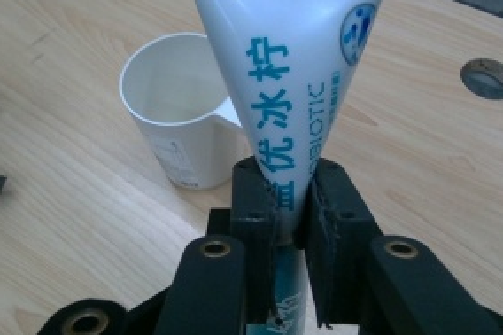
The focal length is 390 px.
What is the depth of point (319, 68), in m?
0.069
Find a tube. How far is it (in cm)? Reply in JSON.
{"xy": [286, 0], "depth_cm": 6.3}
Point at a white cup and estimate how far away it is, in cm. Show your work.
Pixel: (174, 94)
Opposite edges: (154, 41), (210, 187)
Apparent size = √((210 − 154)² + (187 − 41)²) = 156 px
Actual size ≈ 11.1 cm
Distance from the camera = focal length × actual size ÷ apparent size = 390 × 11.1 ÷ 156 = 27.8 cm
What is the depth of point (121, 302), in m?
0.267
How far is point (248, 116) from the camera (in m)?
0.078
